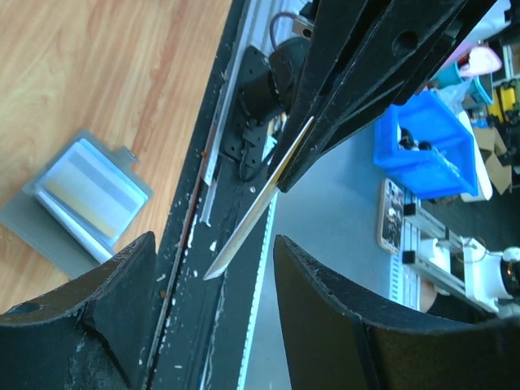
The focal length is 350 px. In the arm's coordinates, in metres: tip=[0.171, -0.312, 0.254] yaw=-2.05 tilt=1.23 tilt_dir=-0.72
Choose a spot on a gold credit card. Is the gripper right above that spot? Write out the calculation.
Gold credit card: at (270, 190)
Going straight down, the gripper lands at: (75, 268)
Gap right in the image ≈ 0.035 m
Gap up in the image ≈ 0.028 m
Image right, in the arm's axes = (cos(yaw), sin(yaw)) = (cos(-2.05), sin(-2.05)) = (-0.461, -0.887)
Image up, in the arm's axes = (-sin(yaw), cos(yaw)) = (0.887, -0.461)
Move = gap right · image right + gap up · image up = 0.035 · (-0.461, -0.887) + 0.028 · (0.887, -0.461) = (0.009, -0.044) m
Target = tip + move = (0.171, -0.312) + (0.009, -0.044) = (0.180, -0.356) m
Distance to move = √(0.009² + (-0.044)²) = 0.045 m
Lined up (within 0.02 m)? 0.045 ≥ 0.02, so no
